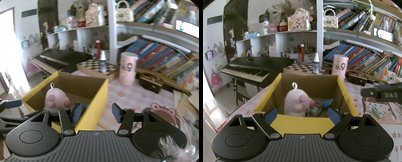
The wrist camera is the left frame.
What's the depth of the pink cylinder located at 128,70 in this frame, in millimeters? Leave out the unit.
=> 427
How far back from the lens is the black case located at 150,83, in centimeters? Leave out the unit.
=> 41.5
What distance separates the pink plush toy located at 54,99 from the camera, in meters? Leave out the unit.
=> 0.270
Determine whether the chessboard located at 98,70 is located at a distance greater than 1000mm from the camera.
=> No.
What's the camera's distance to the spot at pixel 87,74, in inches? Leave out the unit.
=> 23.6
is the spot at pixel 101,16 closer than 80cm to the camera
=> Yes.
